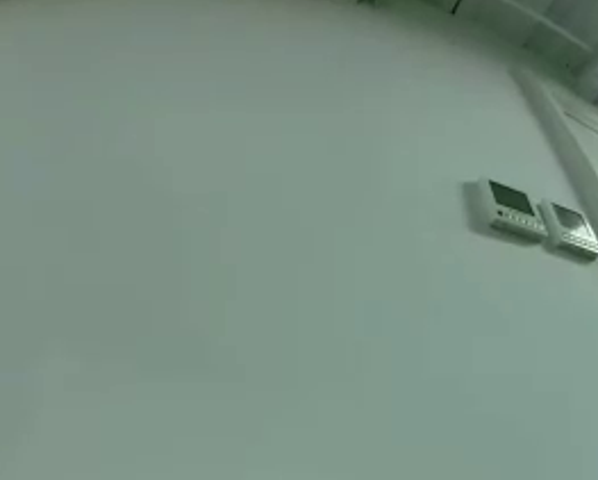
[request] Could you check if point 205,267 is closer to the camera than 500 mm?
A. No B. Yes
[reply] B. Yes
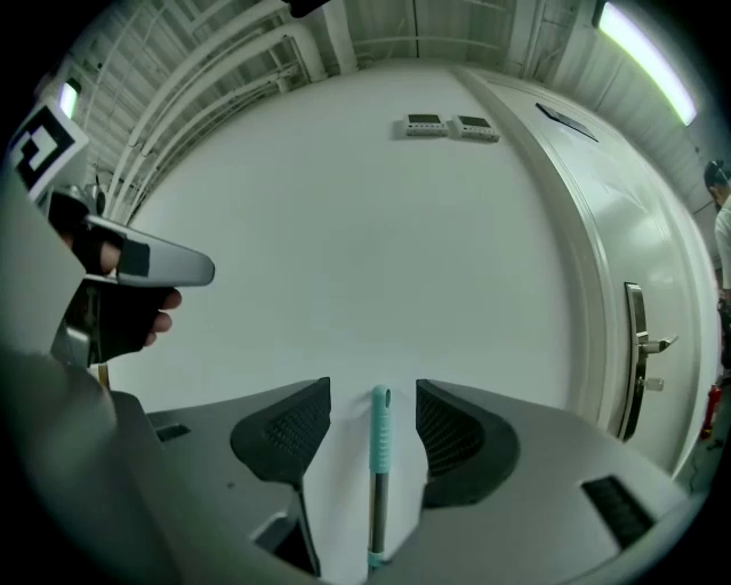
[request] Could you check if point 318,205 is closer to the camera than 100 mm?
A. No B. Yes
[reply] A. No
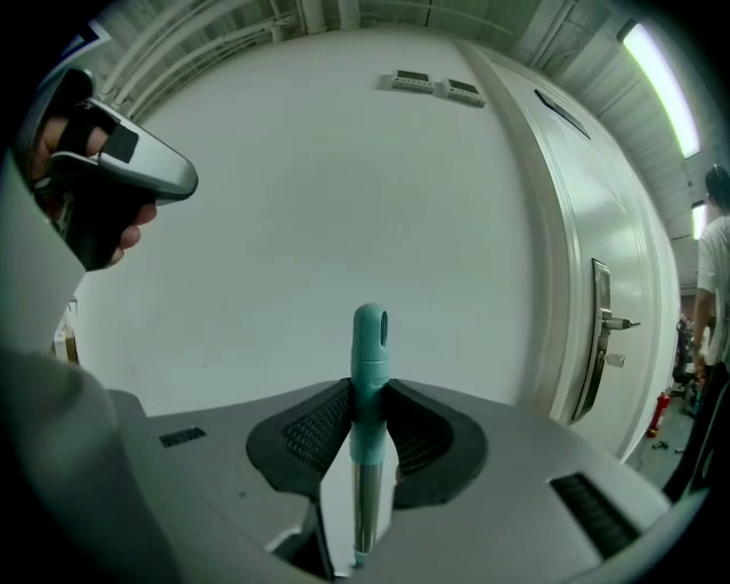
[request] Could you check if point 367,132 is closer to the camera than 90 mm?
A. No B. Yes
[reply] A. No
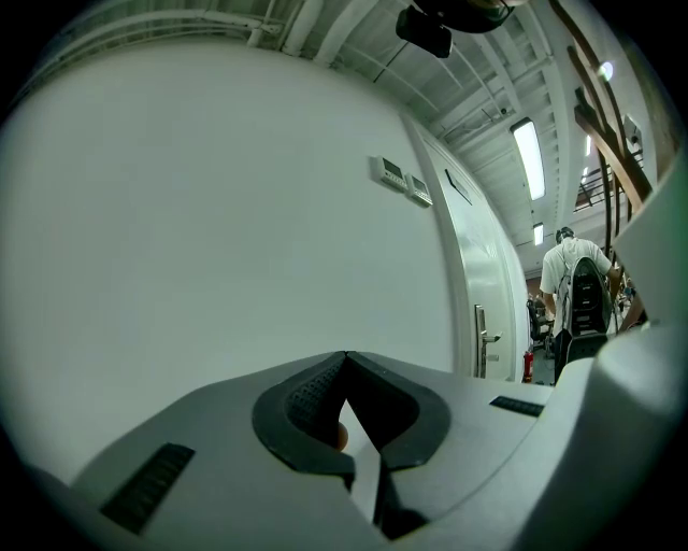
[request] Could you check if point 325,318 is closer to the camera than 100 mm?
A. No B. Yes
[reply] A. No
